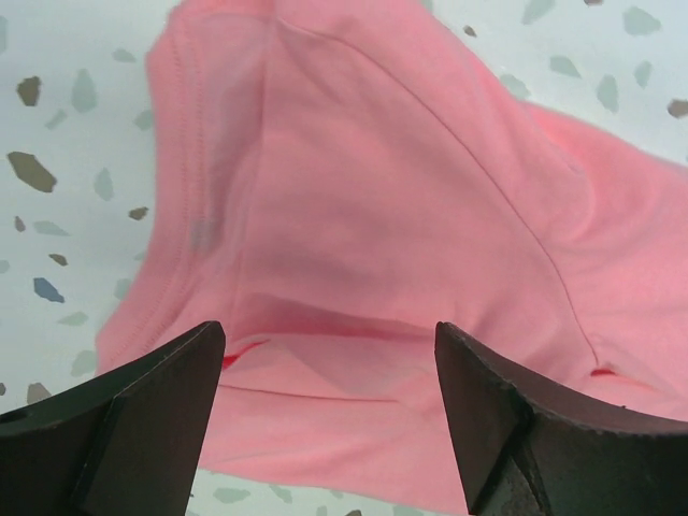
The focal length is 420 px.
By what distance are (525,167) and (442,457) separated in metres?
0.166

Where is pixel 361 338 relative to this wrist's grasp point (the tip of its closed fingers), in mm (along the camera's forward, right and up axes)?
(64, 14, -14)

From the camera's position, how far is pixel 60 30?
16.4cm

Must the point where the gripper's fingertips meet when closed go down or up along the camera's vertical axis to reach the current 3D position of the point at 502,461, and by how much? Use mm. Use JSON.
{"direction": "down", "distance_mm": 17}

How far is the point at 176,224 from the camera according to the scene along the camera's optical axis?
19.0 cm

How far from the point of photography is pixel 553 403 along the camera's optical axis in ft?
0.254

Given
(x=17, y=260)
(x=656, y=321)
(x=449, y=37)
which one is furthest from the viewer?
(x=656, y=321)

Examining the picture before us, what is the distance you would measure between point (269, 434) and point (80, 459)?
17.1 cm

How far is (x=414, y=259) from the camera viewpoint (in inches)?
7.93

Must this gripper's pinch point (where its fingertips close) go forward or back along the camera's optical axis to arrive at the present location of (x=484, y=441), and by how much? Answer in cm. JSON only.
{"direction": "back", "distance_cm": 5.1}

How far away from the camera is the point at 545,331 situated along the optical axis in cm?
21.7

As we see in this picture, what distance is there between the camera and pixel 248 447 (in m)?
0.229

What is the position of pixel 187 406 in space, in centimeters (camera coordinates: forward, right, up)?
(11.4, -4.5, -4.0)

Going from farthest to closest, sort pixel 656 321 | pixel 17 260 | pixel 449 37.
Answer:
1. pixel 656 321
2. pixel 17 260
3. pixel 449 37

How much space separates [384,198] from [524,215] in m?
0.066

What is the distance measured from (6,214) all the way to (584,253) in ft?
0.880

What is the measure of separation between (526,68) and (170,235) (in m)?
0.173

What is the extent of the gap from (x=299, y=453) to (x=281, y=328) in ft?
0.254

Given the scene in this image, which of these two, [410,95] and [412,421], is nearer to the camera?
[410,95]

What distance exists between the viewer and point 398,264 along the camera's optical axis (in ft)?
0.662

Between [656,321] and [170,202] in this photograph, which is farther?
[656,321]

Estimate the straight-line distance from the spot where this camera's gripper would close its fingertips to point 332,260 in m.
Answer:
0.057

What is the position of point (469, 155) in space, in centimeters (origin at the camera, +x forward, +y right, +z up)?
(18.6, 5.3, 4.7)

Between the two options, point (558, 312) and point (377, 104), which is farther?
point (558, 312)

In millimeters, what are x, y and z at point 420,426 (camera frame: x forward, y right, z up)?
(232, 39, -92)

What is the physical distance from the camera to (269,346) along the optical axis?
0.694 feet

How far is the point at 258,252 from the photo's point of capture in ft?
0.644
